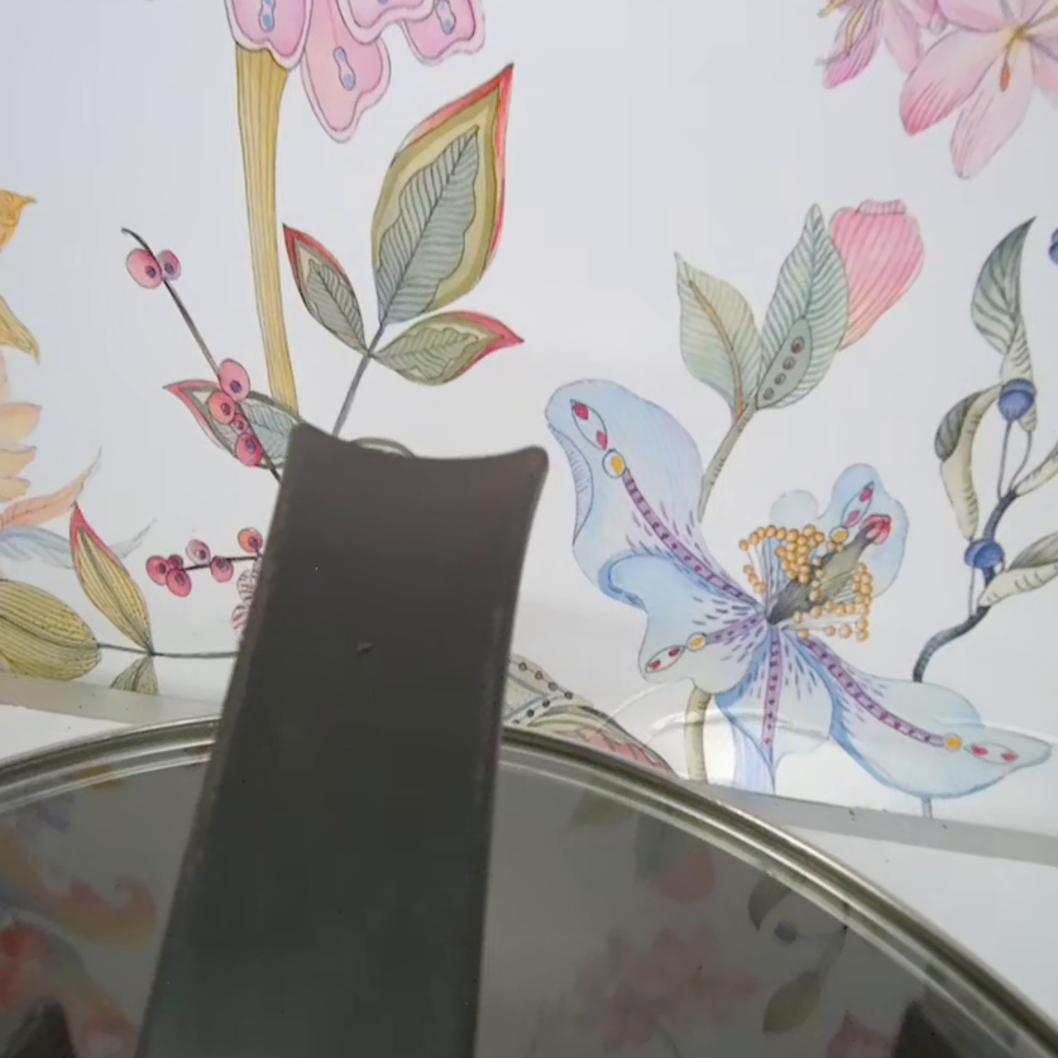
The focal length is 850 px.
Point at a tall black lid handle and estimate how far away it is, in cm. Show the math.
Location: (344, 827)
Edges: (175, 889), (485, 922)
Apparent size = sqrt((485 - 175)^2 + (922 - 889)^2) = 312 px
True size: about 3.0 cm
Depth = focal length * true size / apparent size = 850 * 3.0 / 312 = 8.2 cm
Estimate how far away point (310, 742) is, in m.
0.091
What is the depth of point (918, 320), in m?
0.279
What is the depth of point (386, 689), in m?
0.096
